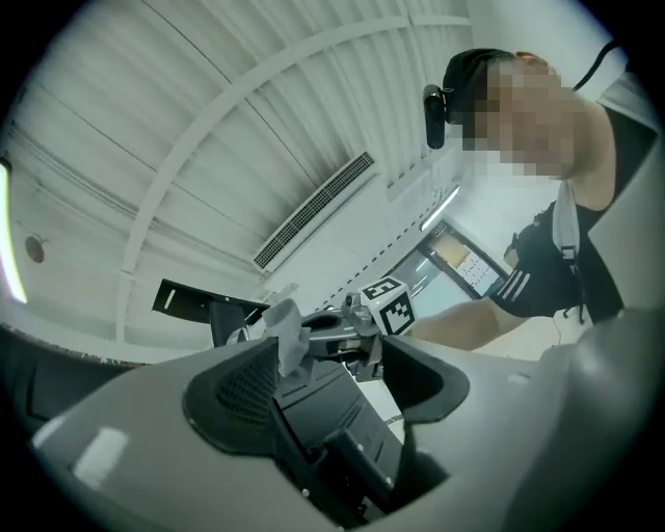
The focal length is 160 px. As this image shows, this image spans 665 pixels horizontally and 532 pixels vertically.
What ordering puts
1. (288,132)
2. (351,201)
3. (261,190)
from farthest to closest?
1. (351,201)
2. (261,190)
3. (288,132)

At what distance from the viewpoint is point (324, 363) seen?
1.843ft

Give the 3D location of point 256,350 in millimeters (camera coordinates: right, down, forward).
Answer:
(-36, 43, 67)

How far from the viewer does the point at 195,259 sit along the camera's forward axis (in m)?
1.219

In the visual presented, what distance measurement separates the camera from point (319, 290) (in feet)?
10.026

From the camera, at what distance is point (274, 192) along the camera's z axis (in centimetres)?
126.6

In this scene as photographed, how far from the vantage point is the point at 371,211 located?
64.27 inches

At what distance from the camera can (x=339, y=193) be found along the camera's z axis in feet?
4.075

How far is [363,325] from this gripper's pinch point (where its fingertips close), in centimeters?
10.5

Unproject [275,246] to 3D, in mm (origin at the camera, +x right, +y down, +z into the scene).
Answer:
(-477, -142, 1327)

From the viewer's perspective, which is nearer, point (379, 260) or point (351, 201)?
point (351, 201)

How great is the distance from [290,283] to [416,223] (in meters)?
3.102

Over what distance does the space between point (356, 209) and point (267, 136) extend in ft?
3.253

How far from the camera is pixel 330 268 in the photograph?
2.698 m

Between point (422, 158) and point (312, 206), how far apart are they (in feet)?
6.478

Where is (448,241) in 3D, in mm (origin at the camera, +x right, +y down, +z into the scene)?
(2779, -506, 3199)

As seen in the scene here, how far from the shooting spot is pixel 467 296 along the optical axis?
8.886ft

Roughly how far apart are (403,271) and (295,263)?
9.747ft

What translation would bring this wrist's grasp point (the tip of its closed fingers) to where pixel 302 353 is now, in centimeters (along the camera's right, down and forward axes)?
(-4.1, 5.5, 6.1)

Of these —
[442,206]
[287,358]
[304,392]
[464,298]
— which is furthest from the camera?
[464,298]

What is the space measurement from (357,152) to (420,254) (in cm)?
305.9

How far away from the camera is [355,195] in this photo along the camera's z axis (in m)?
1.366

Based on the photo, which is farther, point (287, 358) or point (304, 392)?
point (304, 392)

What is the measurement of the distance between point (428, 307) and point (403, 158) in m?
2.946

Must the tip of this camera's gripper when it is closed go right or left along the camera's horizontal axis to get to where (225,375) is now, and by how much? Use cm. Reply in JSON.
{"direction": "left", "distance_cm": 4.5}

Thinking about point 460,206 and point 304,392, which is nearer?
point 304,392

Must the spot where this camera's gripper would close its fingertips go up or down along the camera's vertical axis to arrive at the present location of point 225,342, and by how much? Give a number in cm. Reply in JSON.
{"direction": "down", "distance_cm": 7.9}
